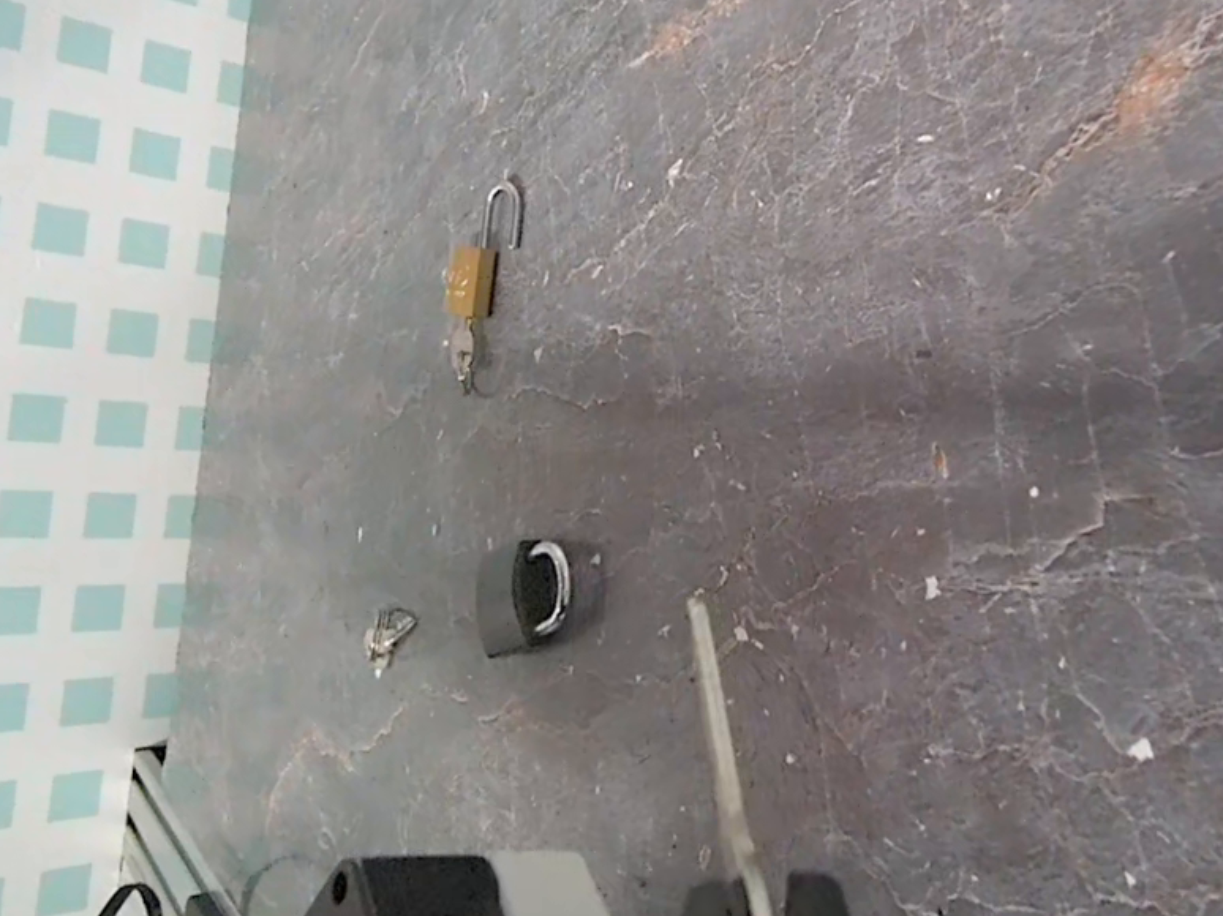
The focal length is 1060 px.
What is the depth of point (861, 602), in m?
0.240
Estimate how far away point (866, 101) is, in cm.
25.6
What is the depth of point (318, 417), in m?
0.534
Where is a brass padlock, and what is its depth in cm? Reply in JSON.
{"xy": [471, 280], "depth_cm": 39.3}
